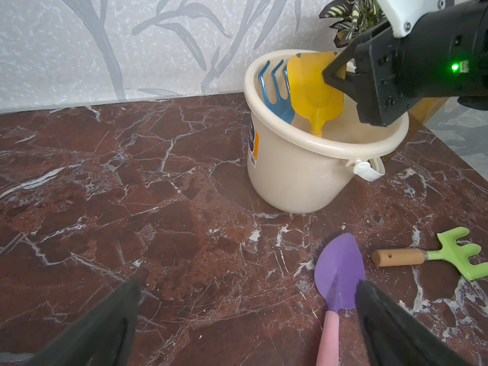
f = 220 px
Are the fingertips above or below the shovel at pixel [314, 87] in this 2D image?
Below

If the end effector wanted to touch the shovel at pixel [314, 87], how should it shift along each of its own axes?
3.4 inches right / 1.9 inches up / 8.8 inches forward

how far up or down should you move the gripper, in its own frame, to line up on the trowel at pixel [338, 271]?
7.5 inches down

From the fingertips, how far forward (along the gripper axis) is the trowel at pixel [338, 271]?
6.6 inches

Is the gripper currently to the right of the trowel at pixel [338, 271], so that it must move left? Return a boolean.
False

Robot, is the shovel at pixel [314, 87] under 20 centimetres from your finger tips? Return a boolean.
False

